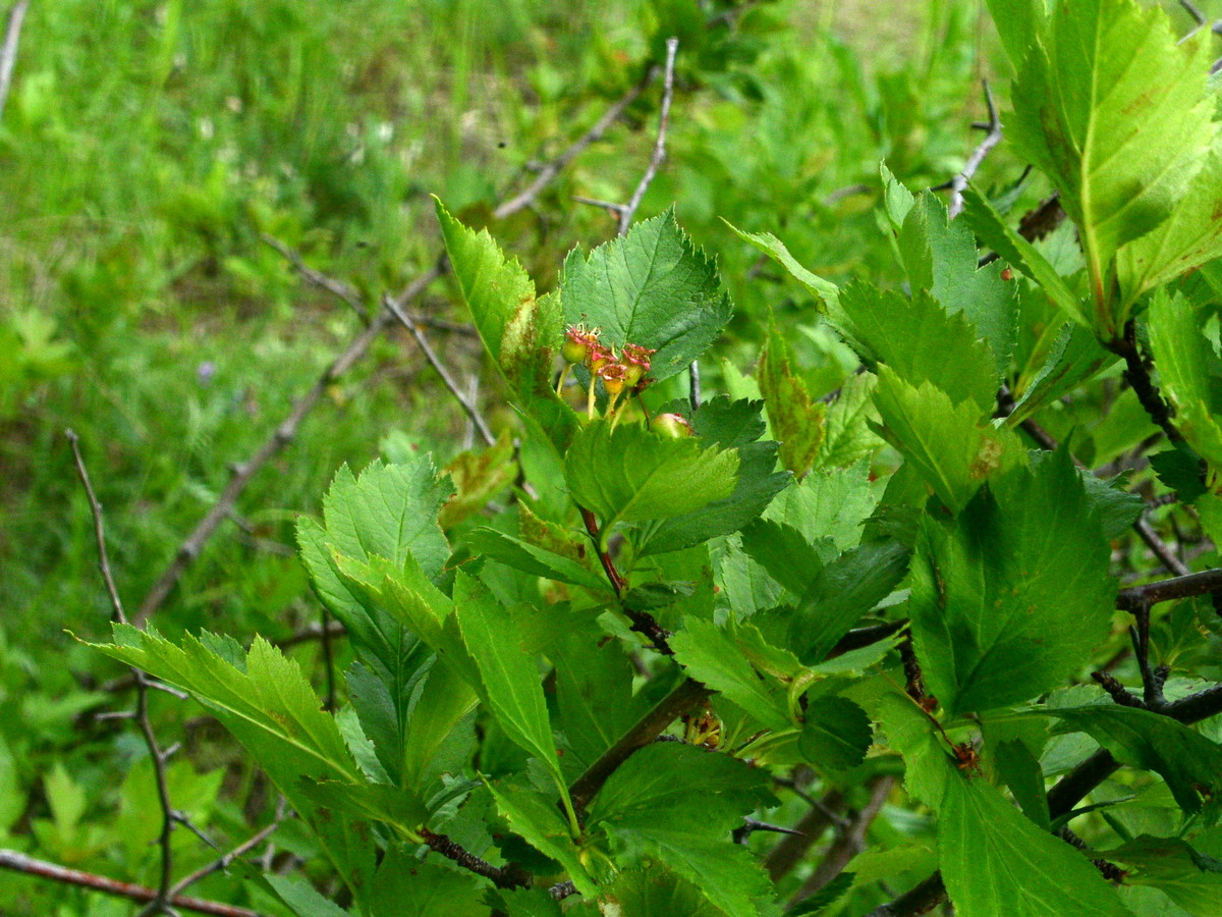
How wide is the dead twig located at (976, 155), for grasping purposes in cm? Just the number.
Answer: 0.4
Estimate the physical length of the green leaf located at (264, 726) from the picture. I need it in cm. Just the number.
Answer: 7.1
What's the thin dry stick located at (271, 448)'s width in cm? Just the number.
Answer: 0.8
gripper aperture needed for the young leaf located at (1012, 591) in cm? Just the number.
Answer: 4.1
